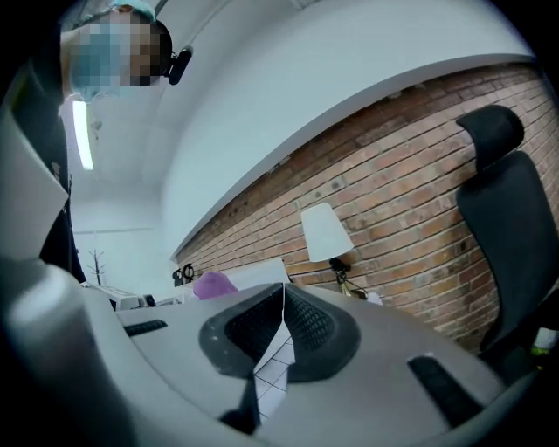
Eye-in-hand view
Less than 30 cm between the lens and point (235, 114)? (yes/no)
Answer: No.
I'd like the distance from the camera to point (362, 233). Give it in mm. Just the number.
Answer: 467
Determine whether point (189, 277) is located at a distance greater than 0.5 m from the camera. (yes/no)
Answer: Yes.
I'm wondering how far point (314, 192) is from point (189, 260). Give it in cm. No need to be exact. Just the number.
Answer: 196
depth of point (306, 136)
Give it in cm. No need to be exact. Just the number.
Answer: 50
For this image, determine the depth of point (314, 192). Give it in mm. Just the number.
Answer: 574
